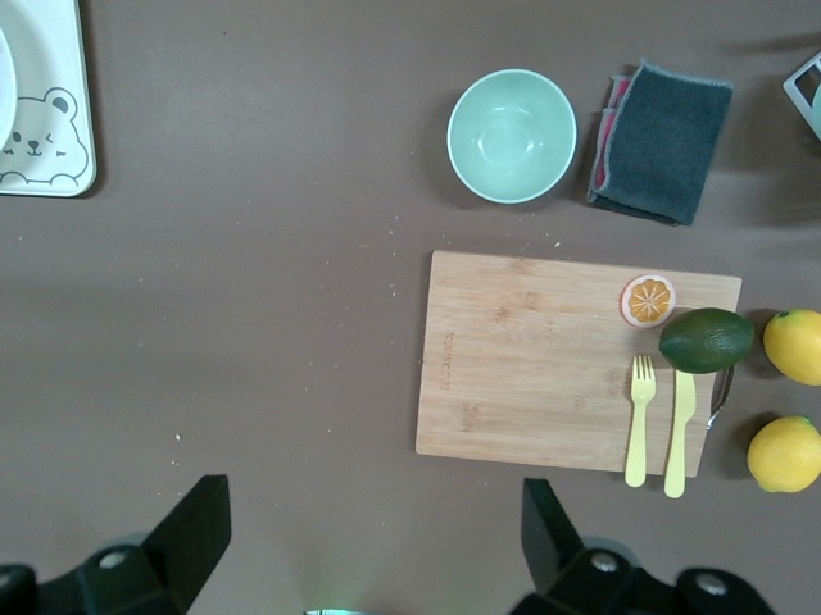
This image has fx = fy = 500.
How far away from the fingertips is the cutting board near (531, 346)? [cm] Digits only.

40.3

